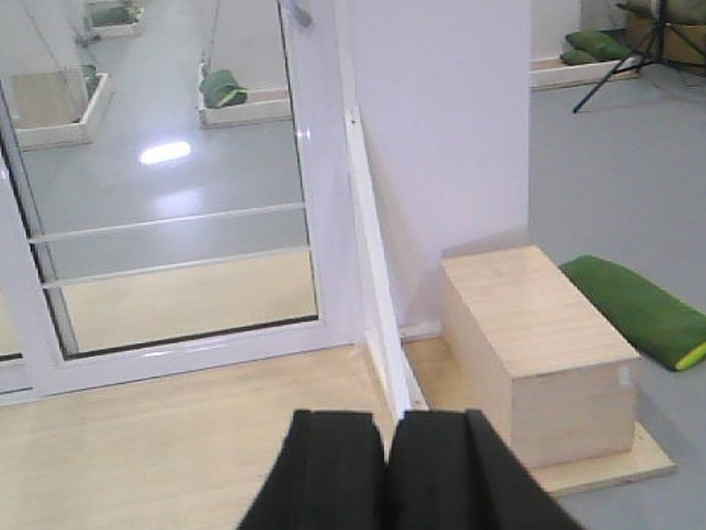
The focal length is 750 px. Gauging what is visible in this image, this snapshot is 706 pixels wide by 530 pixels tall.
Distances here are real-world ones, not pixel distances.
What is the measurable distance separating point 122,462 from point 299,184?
67.6 cm

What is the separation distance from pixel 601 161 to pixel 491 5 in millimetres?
1439

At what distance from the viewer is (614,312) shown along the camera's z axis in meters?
1.736

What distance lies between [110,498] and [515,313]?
0.815 m

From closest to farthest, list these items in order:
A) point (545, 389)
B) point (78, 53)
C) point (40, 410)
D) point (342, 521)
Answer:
point (342, 521), point (545, 389), point (78, 53), point (40, 410)

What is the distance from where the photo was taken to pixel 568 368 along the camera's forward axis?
1.260m

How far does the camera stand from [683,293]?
187.7 centimetres

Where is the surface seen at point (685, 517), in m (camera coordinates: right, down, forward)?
(0.550, 0.418, 1.233)

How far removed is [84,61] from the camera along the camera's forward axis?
150.7cm

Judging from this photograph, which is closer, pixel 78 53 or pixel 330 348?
pixel 78 53

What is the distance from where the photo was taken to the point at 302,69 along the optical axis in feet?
5.092

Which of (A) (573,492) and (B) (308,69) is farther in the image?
(B) (308,69)

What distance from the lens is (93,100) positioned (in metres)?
1.541

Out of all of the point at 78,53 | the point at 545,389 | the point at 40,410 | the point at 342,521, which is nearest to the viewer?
the point at 342,521

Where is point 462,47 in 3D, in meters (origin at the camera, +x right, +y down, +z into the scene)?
(0.223, -0.446, 1.531)

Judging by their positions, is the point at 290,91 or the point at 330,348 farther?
the point at 330,348

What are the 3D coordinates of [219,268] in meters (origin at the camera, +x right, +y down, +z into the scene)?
(-0.303, 0.006, 1.721)

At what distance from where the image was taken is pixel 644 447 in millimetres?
1360

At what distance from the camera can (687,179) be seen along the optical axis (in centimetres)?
255.2

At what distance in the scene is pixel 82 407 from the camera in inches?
65.78

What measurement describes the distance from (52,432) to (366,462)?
1657 millimetres

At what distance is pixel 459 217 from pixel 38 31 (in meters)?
0.930

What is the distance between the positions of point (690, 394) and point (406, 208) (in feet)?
2.326
